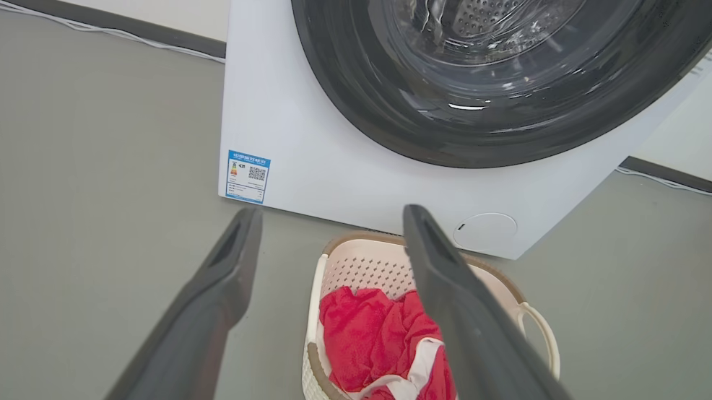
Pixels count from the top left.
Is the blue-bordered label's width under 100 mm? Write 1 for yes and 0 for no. 1
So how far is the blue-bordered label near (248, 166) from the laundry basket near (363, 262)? ~272 mm
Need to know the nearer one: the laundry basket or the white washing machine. The white washing machine, it seems.
